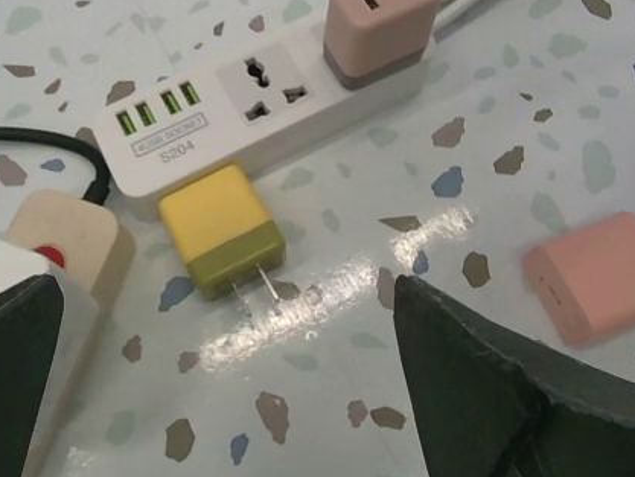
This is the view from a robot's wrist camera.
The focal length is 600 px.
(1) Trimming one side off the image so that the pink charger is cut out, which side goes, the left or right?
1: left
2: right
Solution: 2
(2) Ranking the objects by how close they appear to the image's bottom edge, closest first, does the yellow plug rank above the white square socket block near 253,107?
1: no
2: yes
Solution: 2
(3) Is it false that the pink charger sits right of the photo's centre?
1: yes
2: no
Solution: 2
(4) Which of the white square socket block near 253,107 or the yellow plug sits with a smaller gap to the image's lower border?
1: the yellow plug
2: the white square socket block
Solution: 1
